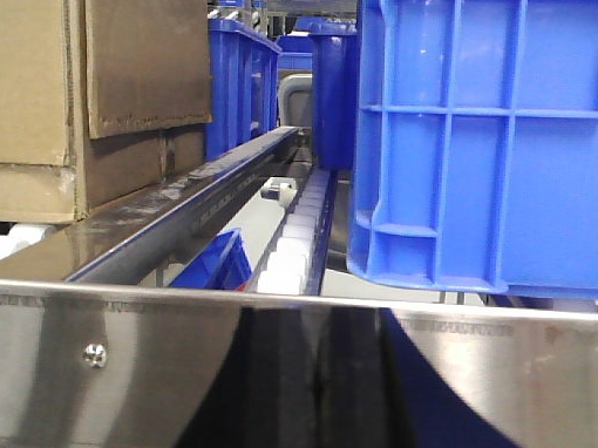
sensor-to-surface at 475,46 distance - 249 millimetres.
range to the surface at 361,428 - 81 millimetres.
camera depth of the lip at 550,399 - 212 millimetres.
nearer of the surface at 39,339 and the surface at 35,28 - The surface at 39,339.
